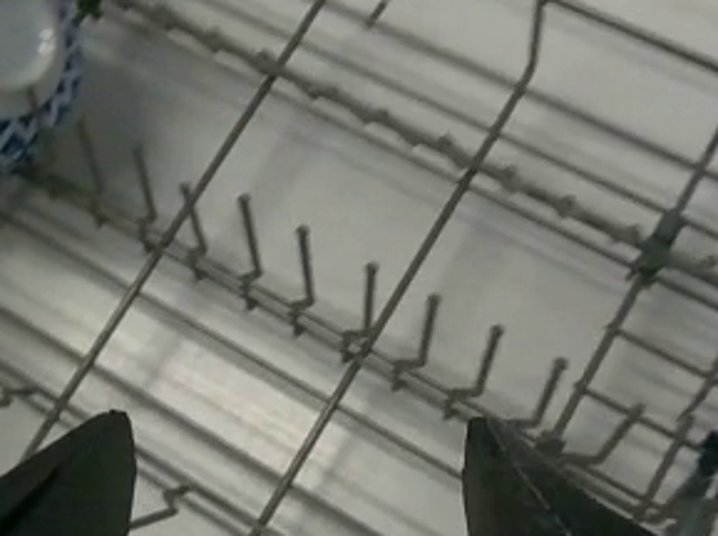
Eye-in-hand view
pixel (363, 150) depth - 0.492 m
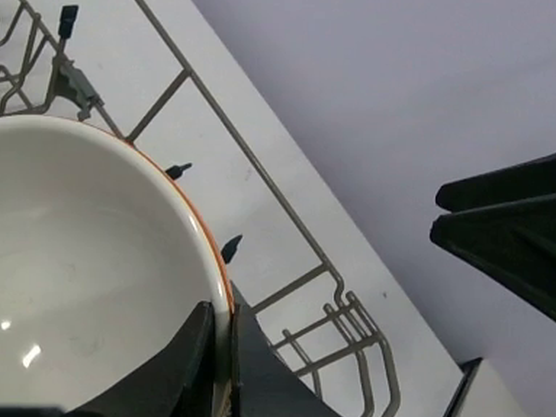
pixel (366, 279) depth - 0.653 m
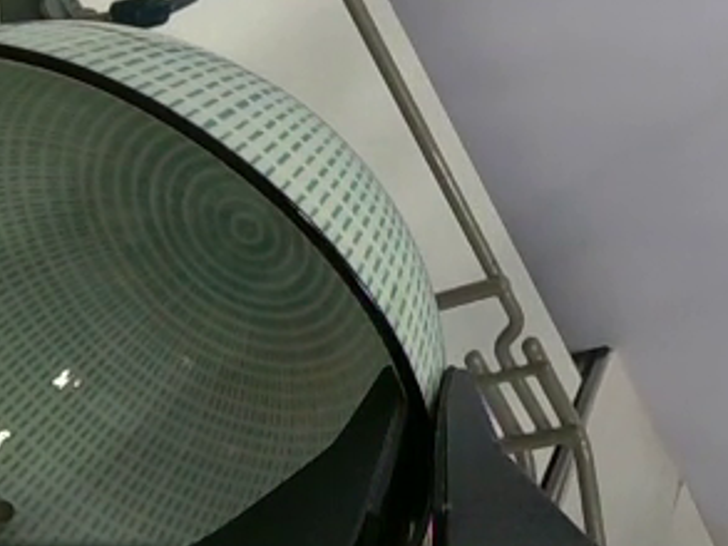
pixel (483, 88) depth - 0.644 m
